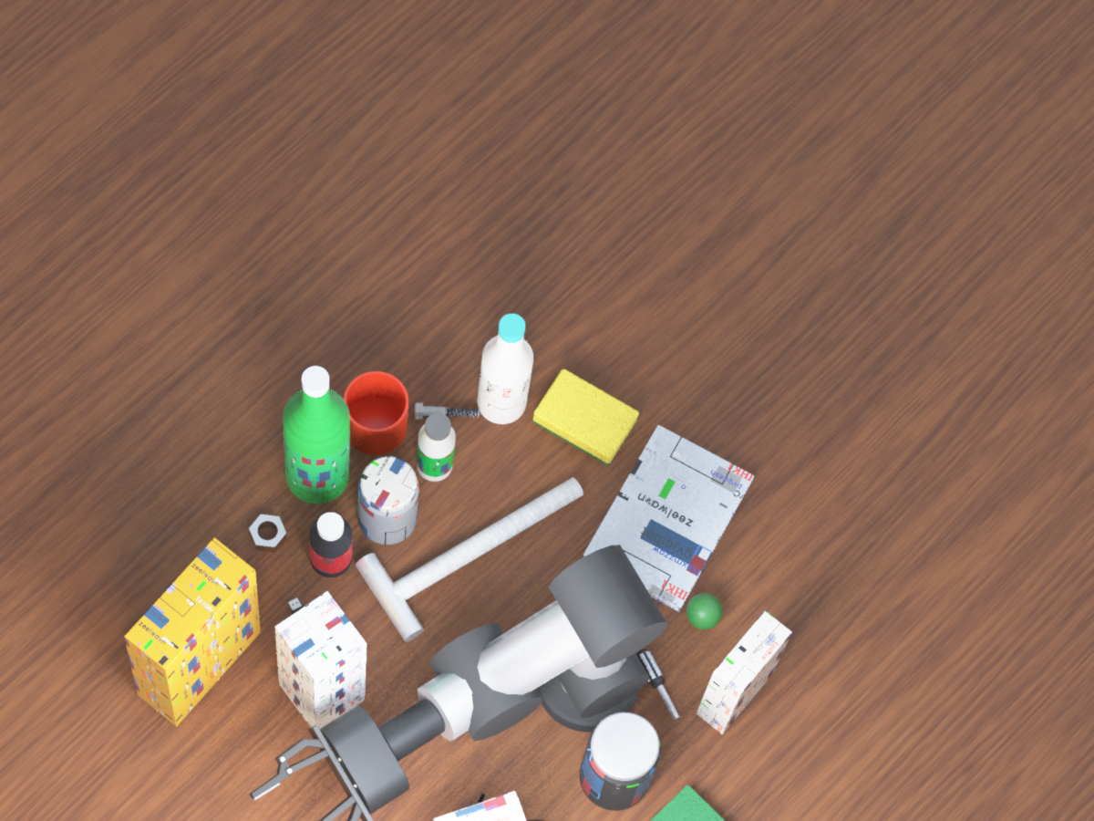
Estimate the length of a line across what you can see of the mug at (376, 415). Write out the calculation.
Real size ~ 10.0 cm
Opposite edges: (376, 371), (376, 454)
Size in pixels = 454 - 371 = 83 px
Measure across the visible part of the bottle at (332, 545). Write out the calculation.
Real size ~ 4.8 cm
Opposite edges: (309, 545), (351, 545)
Size in pixels = 351 - 309 = 42 px
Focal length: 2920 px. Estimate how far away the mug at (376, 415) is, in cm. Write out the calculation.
Depth = focal length * real size / size in pixels = 2920 * 10.0 / 83 = 351.8 cm
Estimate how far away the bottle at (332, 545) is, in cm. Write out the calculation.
Depth = focal length * real size / size in pixels = 2920 * 4.8 / 42 = 333.7 cm
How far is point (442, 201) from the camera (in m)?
3.645
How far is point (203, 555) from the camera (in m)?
3.211
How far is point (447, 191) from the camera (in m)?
3.650
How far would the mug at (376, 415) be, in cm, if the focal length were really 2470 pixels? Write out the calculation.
Depth = focal length * real size / size in pixels = 2470 * 10.0 / 83 = 297.6 cm
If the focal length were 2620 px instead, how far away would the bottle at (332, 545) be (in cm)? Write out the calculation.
Depth = focal length * real size / size in pixels = 2620 * 4.8 / 42 = 299.4 cm
